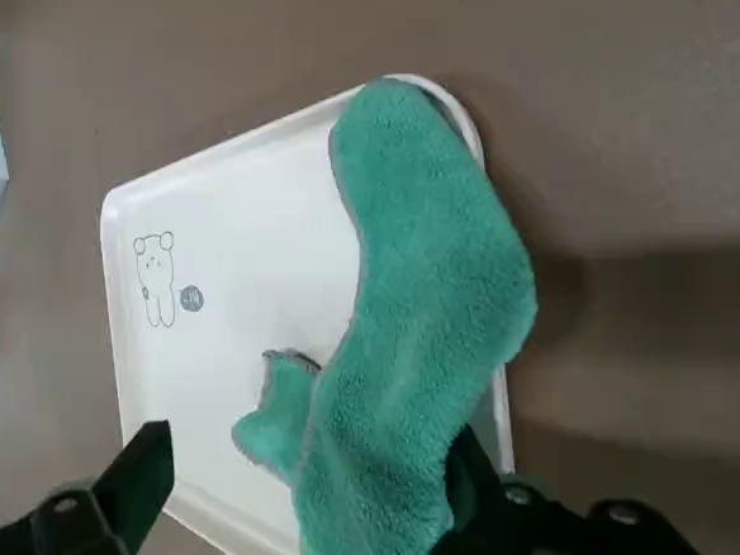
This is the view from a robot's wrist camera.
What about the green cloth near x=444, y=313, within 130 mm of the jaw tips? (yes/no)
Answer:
yes
